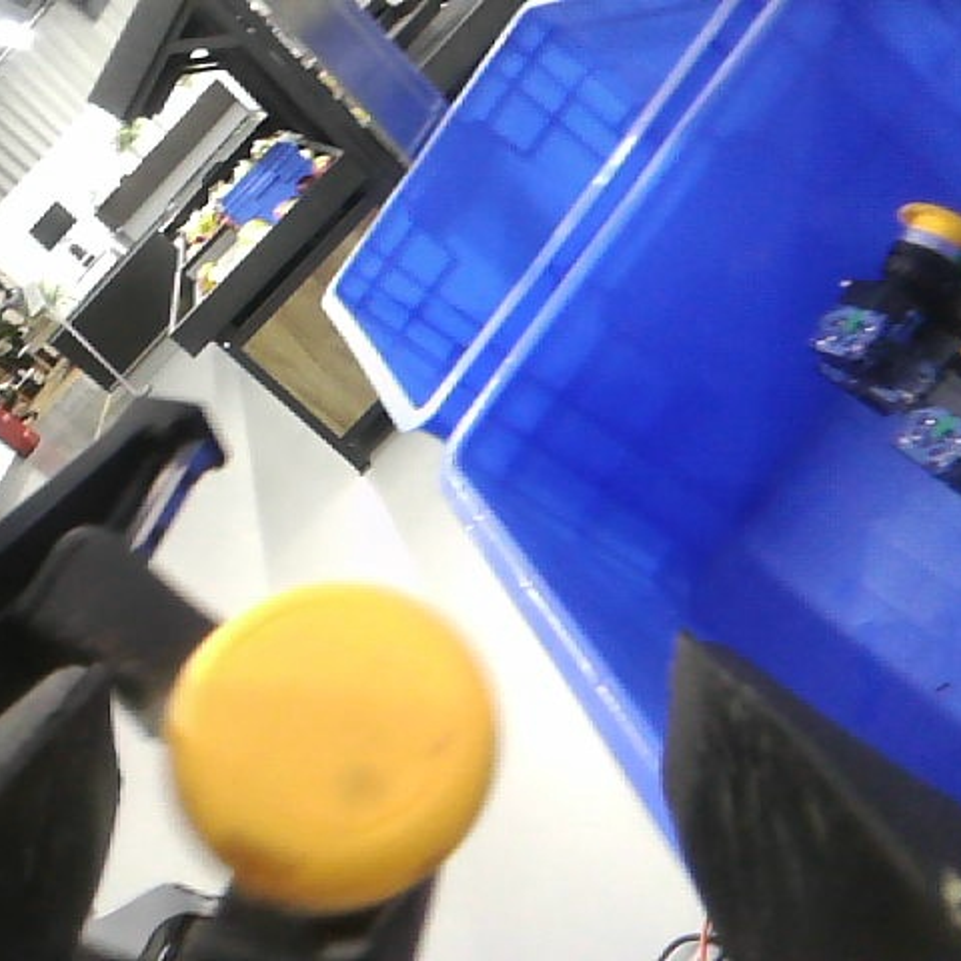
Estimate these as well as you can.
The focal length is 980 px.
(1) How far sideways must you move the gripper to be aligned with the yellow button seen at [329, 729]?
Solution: 0.8 centimetres left
